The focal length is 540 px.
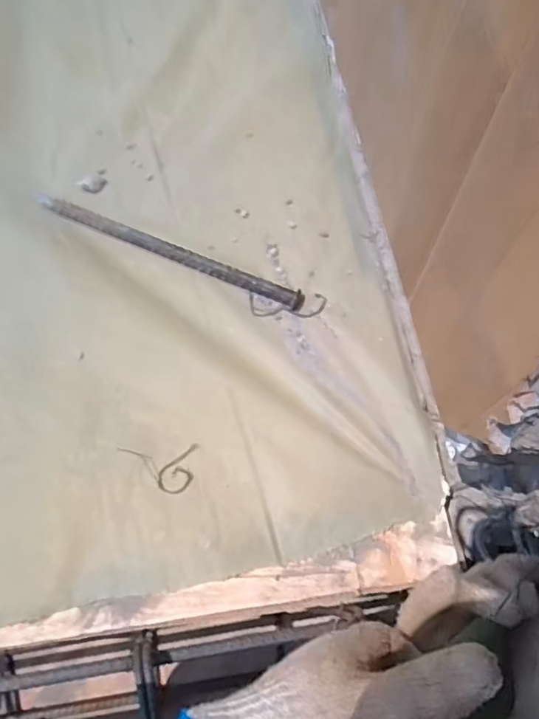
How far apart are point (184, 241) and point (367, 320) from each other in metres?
0.228

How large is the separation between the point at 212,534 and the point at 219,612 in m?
0.065

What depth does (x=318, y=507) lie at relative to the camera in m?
0.502

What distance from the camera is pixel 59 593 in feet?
1.570

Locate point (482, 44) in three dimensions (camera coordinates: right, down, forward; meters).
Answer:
(0.287, -0.424, 0.729)

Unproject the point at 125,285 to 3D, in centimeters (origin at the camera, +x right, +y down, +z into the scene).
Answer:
(-15.7, -8.1, 58.9)

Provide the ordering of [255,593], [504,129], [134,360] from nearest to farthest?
[255,593]
[134,360]
[504,129]

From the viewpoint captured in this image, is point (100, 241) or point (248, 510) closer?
point (248, 510)

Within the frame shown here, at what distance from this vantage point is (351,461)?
518 mm

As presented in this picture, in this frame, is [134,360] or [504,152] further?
[504,152]

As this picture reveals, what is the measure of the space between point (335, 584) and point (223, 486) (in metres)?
0.133

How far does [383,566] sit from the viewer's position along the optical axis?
18.99 inches

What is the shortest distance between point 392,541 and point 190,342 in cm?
27.6

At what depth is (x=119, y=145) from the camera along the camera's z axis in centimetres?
67.9

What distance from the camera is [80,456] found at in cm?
52.5

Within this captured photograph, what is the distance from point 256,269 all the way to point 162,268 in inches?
4.12

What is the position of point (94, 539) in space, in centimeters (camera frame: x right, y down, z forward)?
(-16.1, 16.5, 49.6)

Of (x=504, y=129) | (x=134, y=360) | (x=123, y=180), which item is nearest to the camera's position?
(x=134, y=360)

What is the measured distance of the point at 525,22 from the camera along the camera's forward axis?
69.9cm

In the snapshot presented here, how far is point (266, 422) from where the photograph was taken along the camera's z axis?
20.99 inches

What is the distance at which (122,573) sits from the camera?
1.587ft

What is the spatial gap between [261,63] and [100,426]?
51.2cm

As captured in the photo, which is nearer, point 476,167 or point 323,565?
point 323,565
